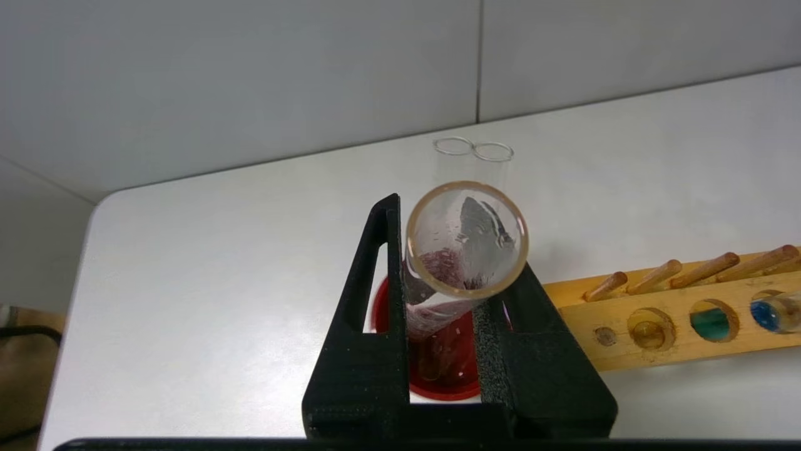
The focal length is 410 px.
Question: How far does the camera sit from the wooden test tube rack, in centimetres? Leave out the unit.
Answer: 21.0

